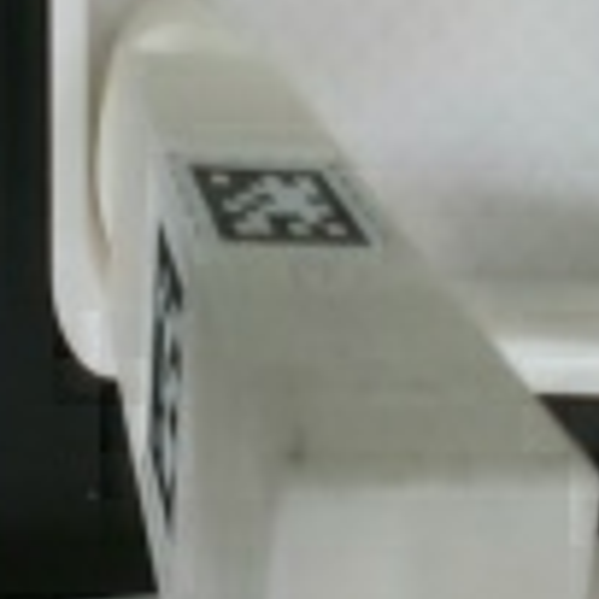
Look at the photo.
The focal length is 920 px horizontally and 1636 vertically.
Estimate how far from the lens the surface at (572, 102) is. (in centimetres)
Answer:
22.3
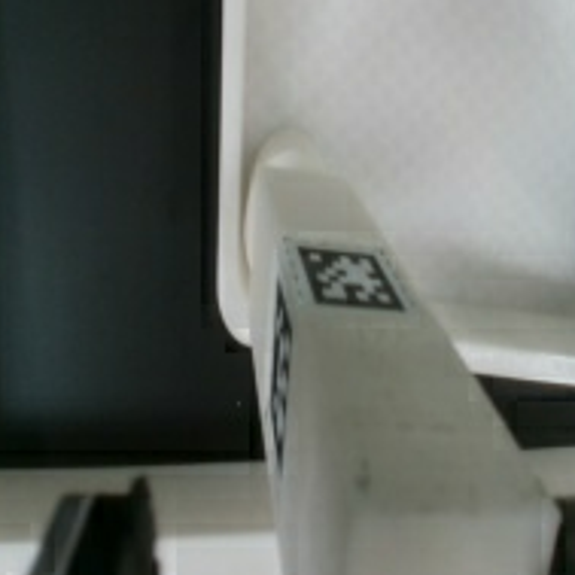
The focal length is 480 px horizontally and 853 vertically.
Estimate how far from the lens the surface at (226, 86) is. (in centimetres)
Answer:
16.7
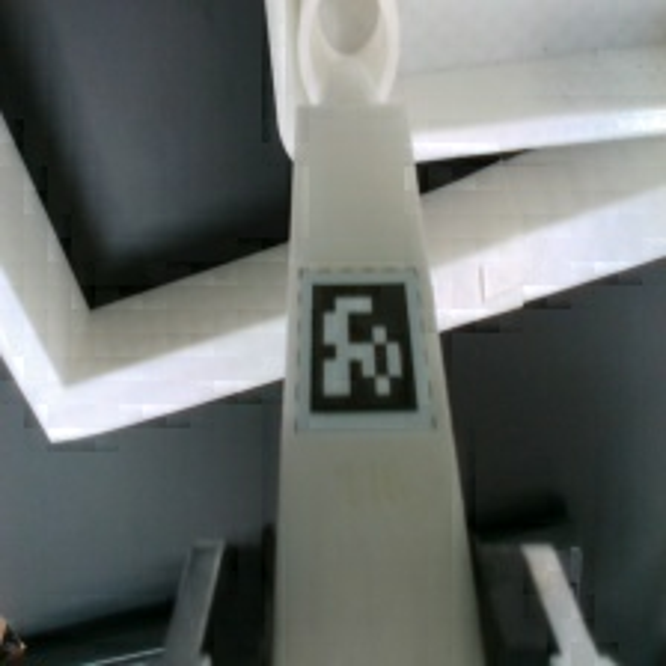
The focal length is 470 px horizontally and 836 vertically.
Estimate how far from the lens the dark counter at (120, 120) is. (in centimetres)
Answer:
20.0
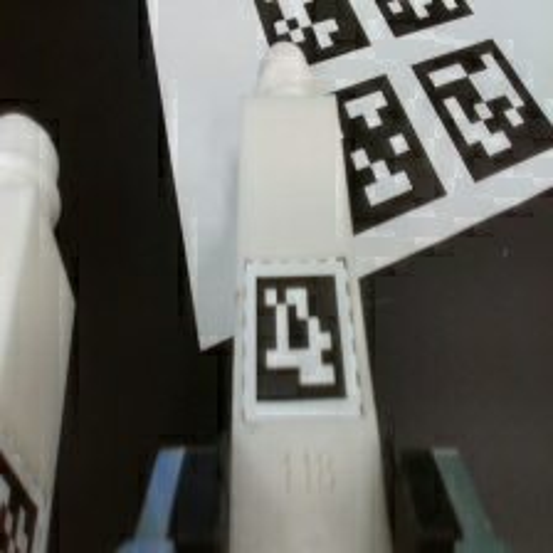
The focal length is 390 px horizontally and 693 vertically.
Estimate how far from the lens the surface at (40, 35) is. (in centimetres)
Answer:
18.5
